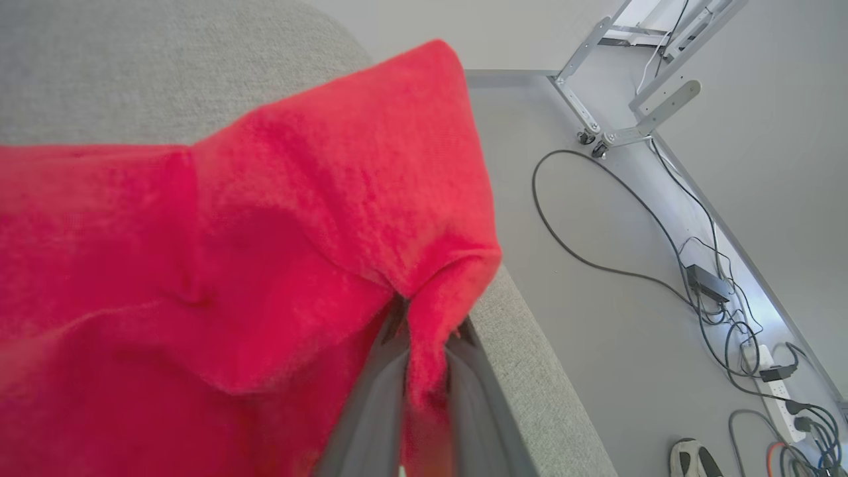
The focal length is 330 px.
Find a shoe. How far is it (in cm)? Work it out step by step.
Pixel: (692, 457)
Edges: (669, 457), (712, 457)
Span in the image = 712 - 669 = 43 px
Real span ~ 6.3 cm
Depth = focal length * real span / span in the image = 330 * 6.3 / 43 = 48.3 cm
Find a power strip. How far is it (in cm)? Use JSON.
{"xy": [782, 405], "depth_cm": 64.4}
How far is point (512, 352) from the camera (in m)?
0.178
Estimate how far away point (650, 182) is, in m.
0.858
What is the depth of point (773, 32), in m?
0.607
